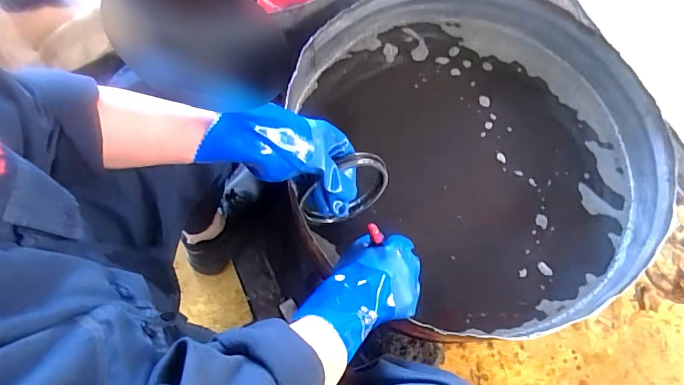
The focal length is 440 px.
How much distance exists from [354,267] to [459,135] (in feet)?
1.107

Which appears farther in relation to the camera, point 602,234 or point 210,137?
point 602,234

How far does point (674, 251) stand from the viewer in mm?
928

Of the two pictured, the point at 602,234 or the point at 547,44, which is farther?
the point at 547,44

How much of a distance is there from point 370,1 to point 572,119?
1.294ft

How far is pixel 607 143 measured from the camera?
2.390 ft

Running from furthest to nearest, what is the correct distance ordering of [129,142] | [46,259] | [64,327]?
[129,142] → [46,259] → [64,327]

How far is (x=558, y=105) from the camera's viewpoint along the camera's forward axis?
73.5cm

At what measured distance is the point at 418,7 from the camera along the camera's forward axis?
30.85 inches

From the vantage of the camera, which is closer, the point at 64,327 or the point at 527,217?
the point at 64,327

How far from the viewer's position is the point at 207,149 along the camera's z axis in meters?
0.475

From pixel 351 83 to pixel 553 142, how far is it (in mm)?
355

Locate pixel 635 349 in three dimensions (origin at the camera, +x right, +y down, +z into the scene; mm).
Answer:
(586, 314, 869)

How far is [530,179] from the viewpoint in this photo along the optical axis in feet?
2.281

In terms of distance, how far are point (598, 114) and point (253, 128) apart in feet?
1.974

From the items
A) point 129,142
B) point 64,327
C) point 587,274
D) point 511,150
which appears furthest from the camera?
point 511,150

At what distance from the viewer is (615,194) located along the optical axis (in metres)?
0.689

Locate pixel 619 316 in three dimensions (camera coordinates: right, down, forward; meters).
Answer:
(0.569, 0.254, 0.891)

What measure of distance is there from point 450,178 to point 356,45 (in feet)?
1.000

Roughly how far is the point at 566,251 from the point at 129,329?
2.003 ft

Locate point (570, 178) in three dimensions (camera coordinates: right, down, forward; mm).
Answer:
(365, -22, 696)

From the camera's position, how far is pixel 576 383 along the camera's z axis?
0.845 metres

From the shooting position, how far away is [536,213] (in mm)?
680
